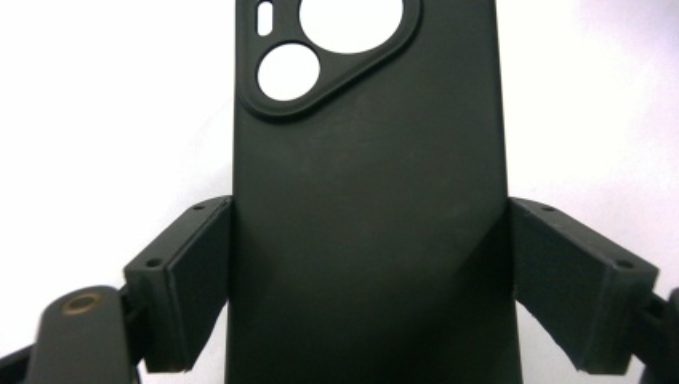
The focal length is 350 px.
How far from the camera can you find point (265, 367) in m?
0.086

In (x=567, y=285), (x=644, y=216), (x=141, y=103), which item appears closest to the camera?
(x=567, y=285)

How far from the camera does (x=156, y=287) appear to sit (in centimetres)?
6.3

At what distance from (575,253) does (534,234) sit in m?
0.013

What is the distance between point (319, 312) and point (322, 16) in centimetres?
16.9

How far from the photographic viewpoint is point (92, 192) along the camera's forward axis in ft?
0.508

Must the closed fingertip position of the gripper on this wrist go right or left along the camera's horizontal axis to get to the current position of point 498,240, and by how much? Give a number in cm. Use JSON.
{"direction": "right", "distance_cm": 3.0}

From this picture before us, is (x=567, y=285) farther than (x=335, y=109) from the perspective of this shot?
No

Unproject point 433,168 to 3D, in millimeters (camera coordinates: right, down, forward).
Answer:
(23, -6, 87)

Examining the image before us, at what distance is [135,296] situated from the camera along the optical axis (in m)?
0.064

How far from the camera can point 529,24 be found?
0.193 meters

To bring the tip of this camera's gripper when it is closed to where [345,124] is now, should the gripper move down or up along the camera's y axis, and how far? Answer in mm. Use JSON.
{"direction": "up", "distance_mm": 25}

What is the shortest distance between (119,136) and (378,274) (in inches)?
5.84

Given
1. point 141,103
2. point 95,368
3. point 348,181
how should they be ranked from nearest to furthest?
point 95,368 < point 348,181 < point 141,103

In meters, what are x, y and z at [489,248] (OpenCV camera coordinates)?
(0.037, 0.014, 0.085)

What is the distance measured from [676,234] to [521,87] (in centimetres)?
9.3

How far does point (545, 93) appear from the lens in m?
0.175

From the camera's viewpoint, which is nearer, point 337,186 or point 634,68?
point 337,186

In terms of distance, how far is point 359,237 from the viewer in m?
0.087

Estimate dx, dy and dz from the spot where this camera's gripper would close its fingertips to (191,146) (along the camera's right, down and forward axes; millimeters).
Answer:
(-80, -29, 50)

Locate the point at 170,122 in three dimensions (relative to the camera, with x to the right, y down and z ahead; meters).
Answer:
(-0.083, -0.034, 0.169)

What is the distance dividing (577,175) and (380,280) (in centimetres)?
12.6

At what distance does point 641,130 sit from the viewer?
6.56 inches

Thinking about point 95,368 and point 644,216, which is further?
point 644,216

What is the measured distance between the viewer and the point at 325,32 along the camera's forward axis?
7.51 inches

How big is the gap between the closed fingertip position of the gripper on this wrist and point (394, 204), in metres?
0.027

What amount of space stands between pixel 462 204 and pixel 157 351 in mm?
74
